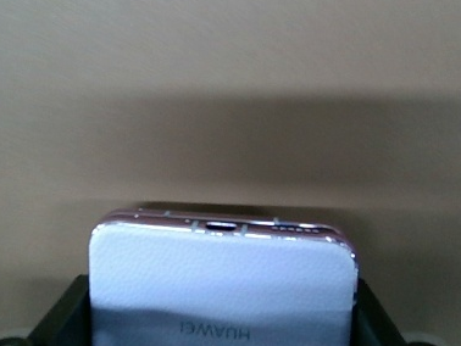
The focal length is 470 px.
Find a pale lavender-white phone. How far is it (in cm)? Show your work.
Position in the image: (214, 306)
Edge pixels: (92, 305), (351, 305)
Apparent size = 351 - 92 = 259 px
Actual size ≈ 7.2 cm
Distance from the camera = focal length × actual size / apparent size = 470 × 7.2 / 259 = 13.1 cm
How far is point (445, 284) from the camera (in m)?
0.163
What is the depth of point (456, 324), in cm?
16.5
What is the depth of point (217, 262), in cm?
12.6
